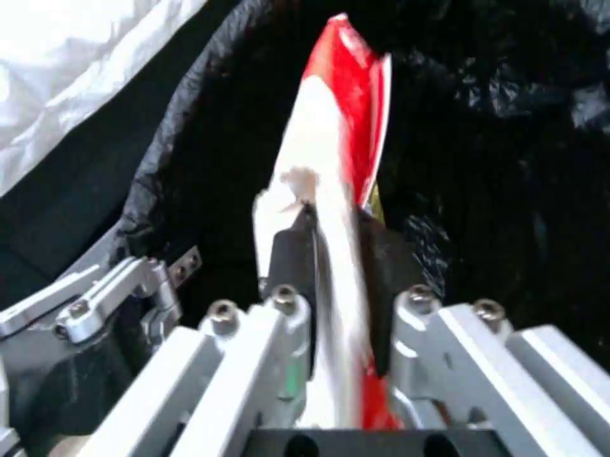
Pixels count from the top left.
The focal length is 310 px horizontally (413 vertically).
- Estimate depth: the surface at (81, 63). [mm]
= 409
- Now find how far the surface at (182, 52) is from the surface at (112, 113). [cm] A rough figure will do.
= 13
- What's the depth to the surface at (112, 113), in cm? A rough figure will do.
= 47
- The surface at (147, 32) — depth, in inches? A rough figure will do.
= 18
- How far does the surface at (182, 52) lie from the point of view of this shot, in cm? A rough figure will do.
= 52
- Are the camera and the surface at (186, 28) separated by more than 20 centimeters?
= Yes.
